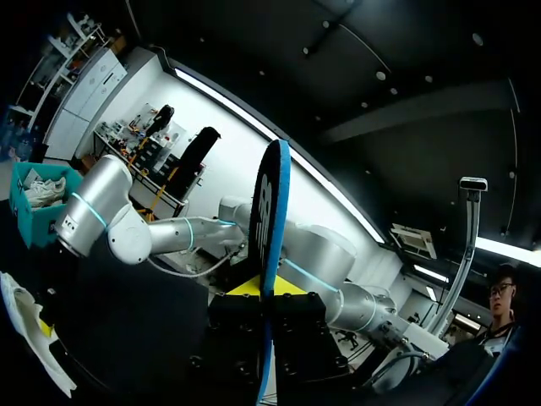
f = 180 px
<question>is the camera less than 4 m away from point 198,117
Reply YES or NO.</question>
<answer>YES</answer>
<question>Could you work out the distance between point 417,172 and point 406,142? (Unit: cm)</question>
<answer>about 62.2 cm</answer>
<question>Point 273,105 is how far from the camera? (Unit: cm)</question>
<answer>about 280.2 cm</answer>
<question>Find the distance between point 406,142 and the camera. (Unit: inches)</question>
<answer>about 74.9 in</answer>
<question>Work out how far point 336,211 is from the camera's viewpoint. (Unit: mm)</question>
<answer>about 3714 mm</answer>
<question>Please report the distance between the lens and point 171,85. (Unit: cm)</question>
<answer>about 256.6 cm</answer>
